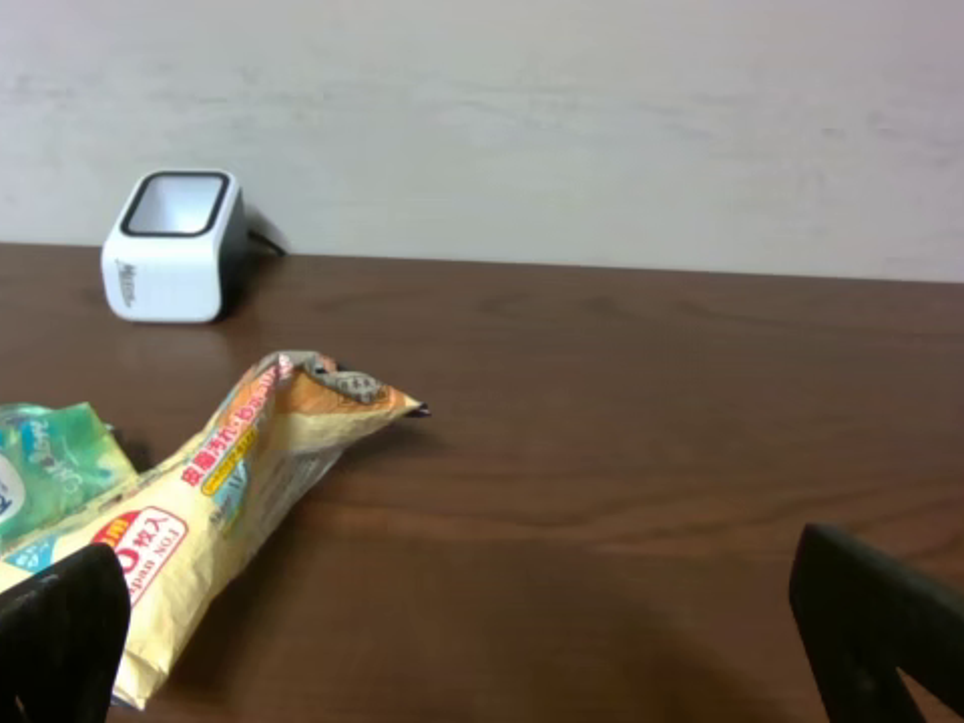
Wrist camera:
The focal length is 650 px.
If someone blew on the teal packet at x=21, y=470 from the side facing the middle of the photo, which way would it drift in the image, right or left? left
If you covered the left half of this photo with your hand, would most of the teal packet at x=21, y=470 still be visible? no
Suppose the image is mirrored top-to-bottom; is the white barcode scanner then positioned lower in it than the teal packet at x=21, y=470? yes
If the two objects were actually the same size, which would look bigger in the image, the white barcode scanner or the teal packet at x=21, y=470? the teal packet
